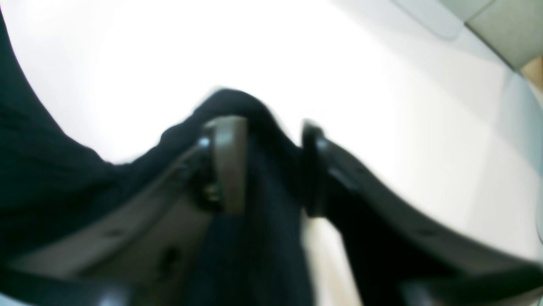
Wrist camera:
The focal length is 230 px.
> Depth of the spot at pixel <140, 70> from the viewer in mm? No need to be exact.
It's roughly 193 mm from the lens.
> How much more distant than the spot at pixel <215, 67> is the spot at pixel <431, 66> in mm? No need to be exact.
The spot at pixel <431, 66> sits 80 mm further back.
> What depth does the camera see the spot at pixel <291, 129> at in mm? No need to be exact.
About 216 mm.
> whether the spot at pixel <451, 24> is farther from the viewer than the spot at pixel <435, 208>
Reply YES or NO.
YES.
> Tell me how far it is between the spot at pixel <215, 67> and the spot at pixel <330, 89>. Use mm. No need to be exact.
About 116 mm apart.
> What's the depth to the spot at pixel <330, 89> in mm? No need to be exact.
It's about 240 mm away.
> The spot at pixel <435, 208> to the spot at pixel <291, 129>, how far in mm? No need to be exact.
roughly 167 mm
